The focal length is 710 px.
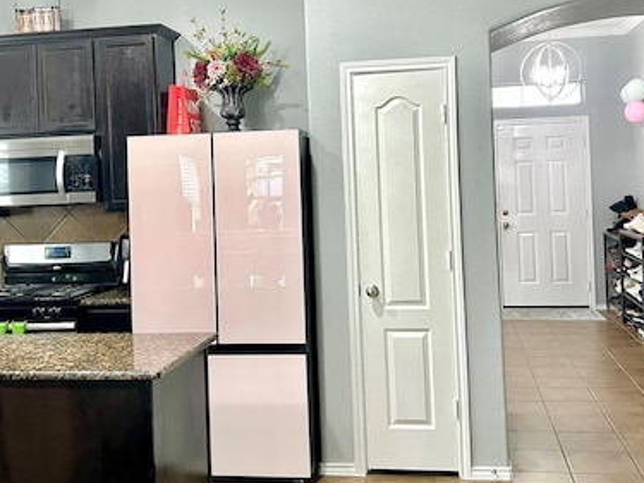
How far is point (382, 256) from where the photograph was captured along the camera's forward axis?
3723 mm

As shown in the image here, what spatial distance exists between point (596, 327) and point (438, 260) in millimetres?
3986

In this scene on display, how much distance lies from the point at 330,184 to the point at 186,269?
876 mm

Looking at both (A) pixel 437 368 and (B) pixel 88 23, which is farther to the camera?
(B) pixel 88 23

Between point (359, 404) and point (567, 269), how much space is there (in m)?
4.88

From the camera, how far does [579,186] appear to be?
7.82 meters

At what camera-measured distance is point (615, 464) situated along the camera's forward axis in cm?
383

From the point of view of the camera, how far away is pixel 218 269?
3.71m

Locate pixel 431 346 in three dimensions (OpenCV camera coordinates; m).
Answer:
(0.56, 0.53, 3.72)

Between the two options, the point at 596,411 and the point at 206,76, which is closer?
the point at 206,76

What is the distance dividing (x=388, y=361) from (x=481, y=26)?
1.79m

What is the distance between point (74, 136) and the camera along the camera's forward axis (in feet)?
13.6

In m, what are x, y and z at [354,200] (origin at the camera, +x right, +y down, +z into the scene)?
(0.17, -0.22, 3.72)

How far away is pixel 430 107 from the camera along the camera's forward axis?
3.61 meters

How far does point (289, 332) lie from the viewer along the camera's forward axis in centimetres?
369

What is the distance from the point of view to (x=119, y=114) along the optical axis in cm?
415

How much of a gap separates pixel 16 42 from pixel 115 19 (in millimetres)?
628

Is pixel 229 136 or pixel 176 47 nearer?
pixel 229 136

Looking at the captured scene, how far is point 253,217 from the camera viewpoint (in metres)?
3.65

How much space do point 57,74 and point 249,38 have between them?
3.85 feet

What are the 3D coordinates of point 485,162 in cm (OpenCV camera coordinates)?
(83, -41, 361)
